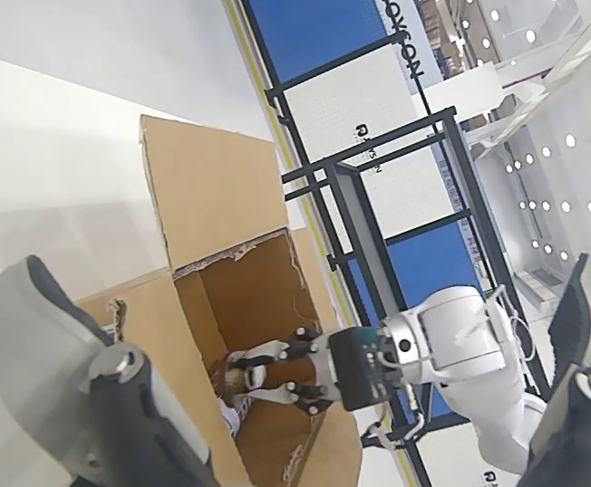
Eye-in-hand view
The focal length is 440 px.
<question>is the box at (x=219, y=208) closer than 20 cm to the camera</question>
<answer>Nope</answer>
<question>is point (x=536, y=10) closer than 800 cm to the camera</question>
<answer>Yep</answer>
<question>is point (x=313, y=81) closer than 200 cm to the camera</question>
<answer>Nope</answer>
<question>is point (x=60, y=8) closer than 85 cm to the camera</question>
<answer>Nope</answer>
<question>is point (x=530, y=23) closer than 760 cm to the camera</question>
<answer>Yep</answer>
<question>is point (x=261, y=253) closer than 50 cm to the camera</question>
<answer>Nope</answer>
